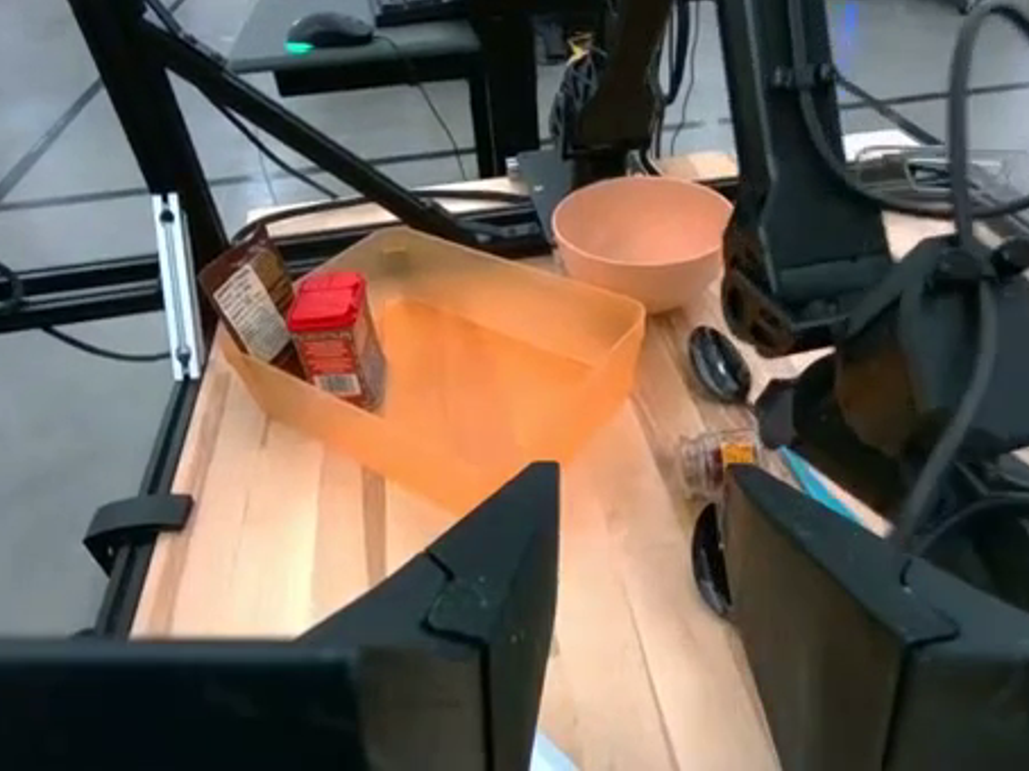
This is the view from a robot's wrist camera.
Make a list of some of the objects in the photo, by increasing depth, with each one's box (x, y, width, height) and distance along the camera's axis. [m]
red box: [288, 270, 97, 138], 0.492 m
clear plastic container: [220, 227, 424, 285], 0.580 m
black computer mouse: [288, 11, 86, 37], 1.091 m

